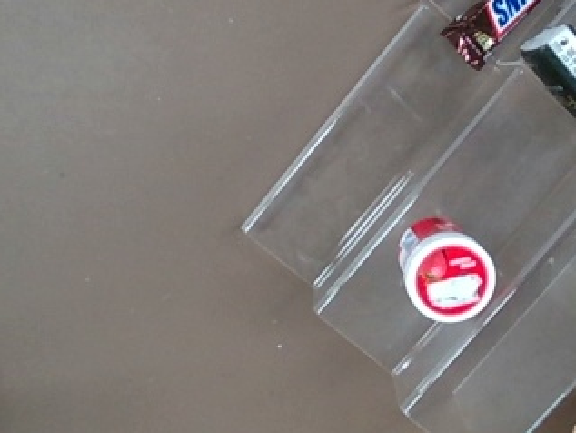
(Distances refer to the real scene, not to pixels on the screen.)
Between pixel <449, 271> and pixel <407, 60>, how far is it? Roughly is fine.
approx. 9 inches
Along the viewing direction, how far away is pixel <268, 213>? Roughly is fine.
approx. 23 inches
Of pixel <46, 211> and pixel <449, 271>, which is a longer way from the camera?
pixel <46, 211>
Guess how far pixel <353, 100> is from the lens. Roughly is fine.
approx. 23 inches
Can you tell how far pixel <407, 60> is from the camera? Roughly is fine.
approx. 22 inches
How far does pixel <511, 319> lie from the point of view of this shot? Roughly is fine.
approx. 21 inches
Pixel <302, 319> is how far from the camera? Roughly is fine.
approx. 24 inches
